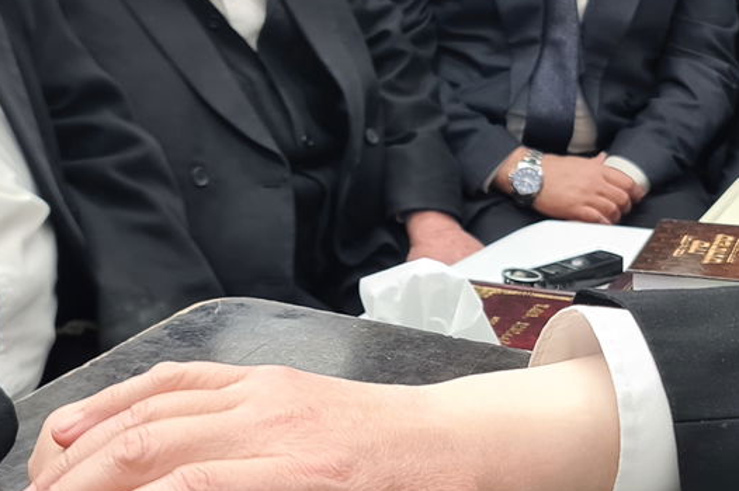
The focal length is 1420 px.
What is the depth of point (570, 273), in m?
1.34
